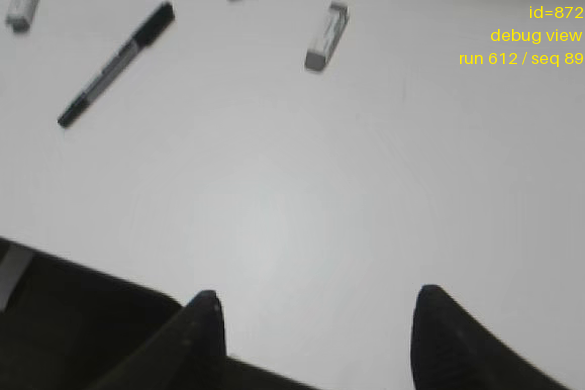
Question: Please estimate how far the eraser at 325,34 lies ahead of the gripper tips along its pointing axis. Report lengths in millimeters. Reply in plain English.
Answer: Looks like 340mm.

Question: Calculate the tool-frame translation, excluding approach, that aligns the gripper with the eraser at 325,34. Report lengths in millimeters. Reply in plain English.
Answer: 11mm right and 45mm up should do it.

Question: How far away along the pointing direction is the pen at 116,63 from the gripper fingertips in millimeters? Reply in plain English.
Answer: About 334mm along the axis.

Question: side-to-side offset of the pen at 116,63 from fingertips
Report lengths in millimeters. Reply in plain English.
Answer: Roughly 161mm left for the pen at 116,63.

